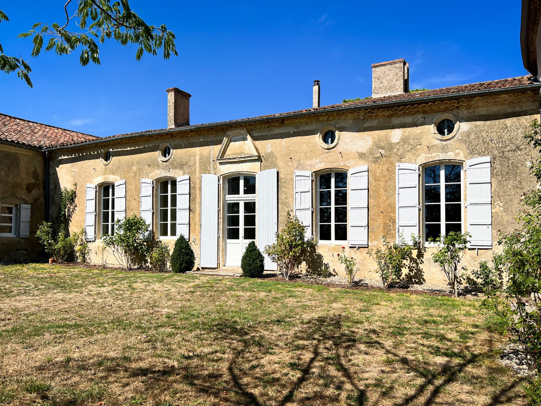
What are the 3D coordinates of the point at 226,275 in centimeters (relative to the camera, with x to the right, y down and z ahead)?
(-104, 172, 939)

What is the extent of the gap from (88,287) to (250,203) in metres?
4.23

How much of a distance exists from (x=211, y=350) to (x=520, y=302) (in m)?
2.90

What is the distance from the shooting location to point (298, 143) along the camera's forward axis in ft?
31.1

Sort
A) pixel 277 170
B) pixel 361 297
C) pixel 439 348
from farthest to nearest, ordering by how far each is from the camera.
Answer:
pixel 277 170
pixel 361 297
pixel 439 348

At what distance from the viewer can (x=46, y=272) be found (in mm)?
9898

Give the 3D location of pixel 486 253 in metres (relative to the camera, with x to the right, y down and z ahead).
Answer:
(4.05, 0.95, 7.48)

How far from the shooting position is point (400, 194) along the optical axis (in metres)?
8.28

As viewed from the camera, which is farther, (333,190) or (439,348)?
(333,190)

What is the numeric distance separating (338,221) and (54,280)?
20.6 feet

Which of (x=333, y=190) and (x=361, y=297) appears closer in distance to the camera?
(x=361, y=297)

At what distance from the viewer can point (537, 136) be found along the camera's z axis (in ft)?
22.1

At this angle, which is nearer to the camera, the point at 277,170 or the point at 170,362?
the point at 170,362

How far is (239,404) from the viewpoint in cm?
288

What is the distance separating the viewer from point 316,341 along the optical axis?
4270 millimetres

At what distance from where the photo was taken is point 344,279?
28.2ft

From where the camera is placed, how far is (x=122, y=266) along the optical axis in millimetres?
11438

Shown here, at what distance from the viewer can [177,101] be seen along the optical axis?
13.0m

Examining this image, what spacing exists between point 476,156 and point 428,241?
1.90m

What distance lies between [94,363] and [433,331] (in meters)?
3.67

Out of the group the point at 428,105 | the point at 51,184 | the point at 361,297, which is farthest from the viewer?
the point at 51,184

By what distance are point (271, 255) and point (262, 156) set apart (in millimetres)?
2445

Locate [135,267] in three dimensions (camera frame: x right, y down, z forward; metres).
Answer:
(-3.80, 1.81, 11.26)
